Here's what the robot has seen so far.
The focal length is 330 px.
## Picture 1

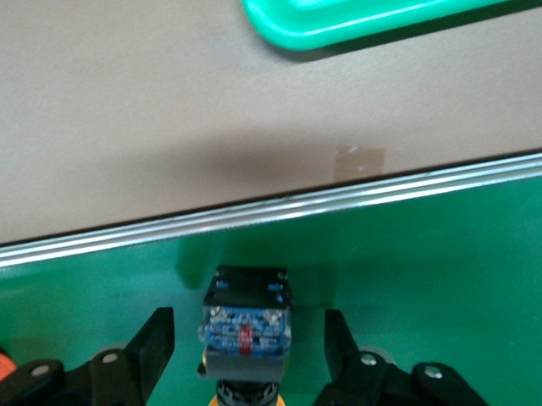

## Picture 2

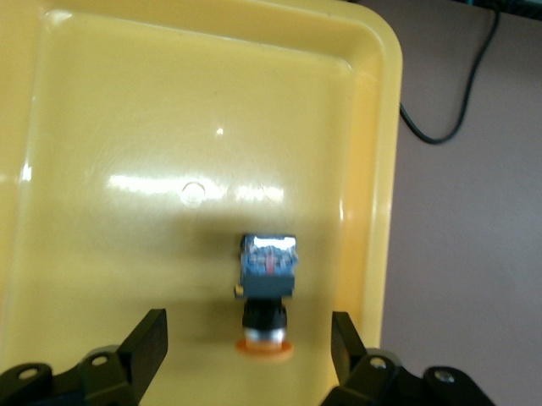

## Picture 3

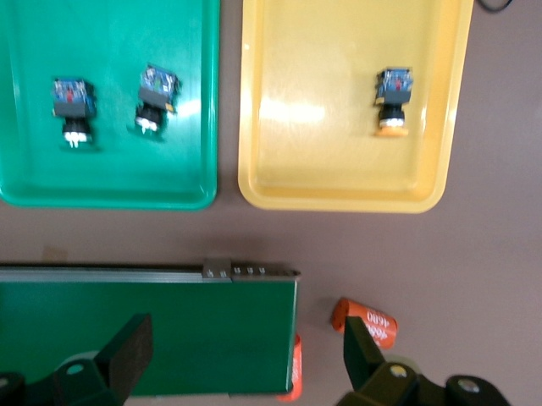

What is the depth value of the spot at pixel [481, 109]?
0.430 metres.
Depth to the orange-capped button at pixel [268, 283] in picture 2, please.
0.205 metres.
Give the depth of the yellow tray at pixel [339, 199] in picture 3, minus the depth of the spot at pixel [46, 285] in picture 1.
0.256 metres.
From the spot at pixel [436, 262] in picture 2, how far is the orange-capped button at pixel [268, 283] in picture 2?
0.141 metres.
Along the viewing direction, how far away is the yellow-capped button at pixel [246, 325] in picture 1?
0.121 metres.
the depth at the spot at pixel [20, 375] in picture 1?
0.099 metres.
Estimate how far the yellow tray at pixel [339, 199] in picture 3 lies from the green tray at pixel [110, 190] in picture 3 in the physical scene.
0.284 metres.
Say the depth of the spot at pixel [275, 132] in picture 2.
0.235 metres.
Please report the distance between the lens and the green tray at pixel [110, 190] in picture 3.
0.401 metres.
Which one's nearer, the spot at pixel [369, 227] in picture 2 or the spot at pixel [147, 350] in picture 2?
The spot at pixel [147, 350] in picture 2.
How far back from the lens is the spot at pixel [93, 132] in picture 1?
0.207 metres.
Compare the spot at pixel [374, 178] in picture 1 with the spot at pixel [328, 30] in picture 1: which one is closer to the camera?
The spot at pixel [328, 30] in picture 1.
